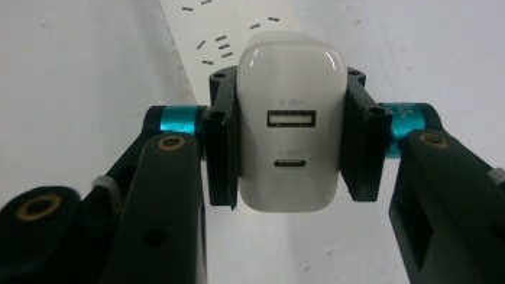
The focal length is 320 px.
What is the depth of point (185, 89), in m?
0.241
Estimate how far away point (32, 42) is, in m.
0.243
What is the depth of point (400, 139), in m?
0.086
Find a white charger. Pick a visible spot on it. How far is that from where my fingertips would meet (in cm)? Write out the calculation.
Where the fingertips would meet: at (283, 128), depth ≈ 11.2 cm
White charger: at (291, 68), depth ≈ 9.4 cm
Forward = object depth − fingertip depth = 9.4 − 11.2 = -1.8 cm
Right of the fingertips ≈ 0.1 cm
Down from the fingertips ≈ -1.9 cm
Straight-line distance = √(forward² + right² + down²) = √((-1.8)² + 0.1² + (-1.9)²) = 2.6 cm
